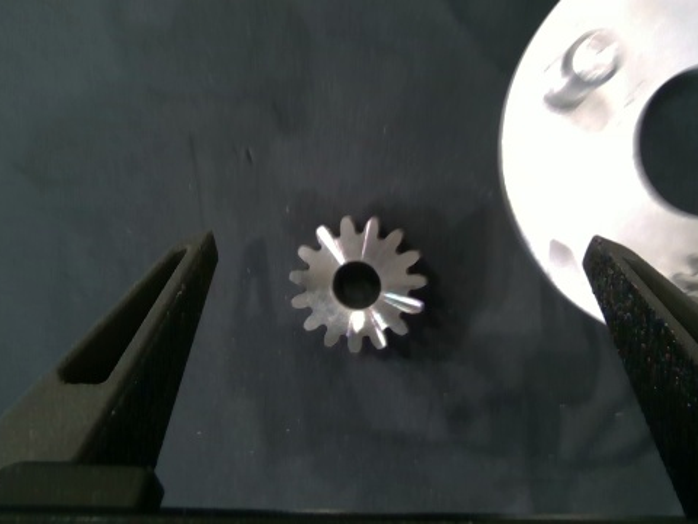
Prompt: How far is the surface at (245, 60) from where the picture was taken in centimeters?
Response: about 16.7cm

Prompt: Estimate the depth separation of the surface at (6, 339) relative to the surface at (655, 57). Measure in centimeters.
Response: about 2.8cm

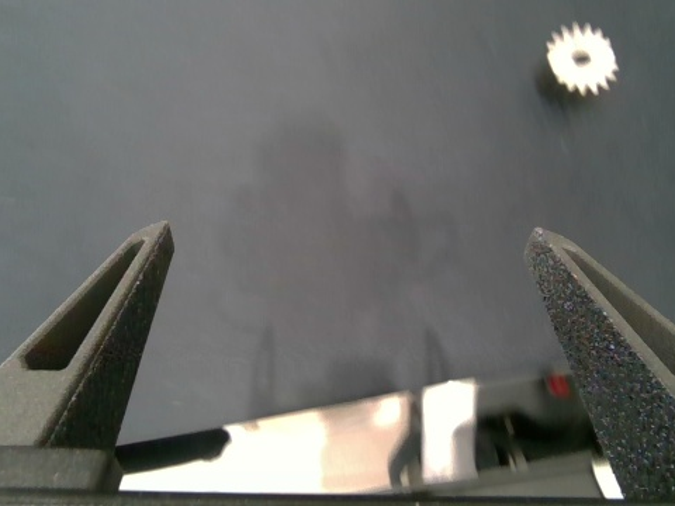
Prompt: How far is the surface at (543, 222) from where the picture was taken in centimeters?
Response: about 31.6cm

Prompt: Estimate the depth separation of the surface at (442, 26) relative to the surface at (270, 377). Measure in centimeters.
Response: about 4.7cm

